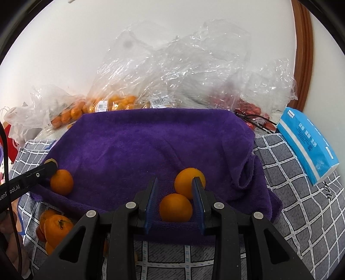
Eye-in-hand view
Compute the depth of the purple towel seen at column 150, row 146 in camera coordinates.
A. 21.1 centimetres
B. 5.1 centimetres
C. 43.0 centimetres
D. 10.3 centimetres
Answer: A. 21.1 centimetres
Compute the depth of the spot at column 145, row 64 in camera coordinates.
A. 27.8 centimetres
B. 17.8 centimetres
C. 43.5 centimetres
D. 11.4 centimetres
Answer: A. 27.8 centimetres
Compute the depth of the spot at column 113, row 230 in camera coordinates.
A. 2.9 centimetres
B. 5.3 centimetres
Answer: B. 5.3 centimetres
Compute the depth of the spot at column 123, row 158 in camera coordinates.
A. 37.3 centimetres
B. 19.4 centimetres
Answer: B. 19.4 centimetres
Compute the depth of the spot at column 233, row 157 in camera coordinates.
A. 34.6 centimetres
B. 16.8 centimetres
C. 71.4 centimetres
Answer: B. 16.8 centimetres
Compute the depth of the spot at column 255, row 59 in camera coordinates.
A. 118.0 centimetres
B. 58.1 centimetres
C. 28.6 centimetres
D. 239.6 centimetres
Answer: C. 28.6 centimetres
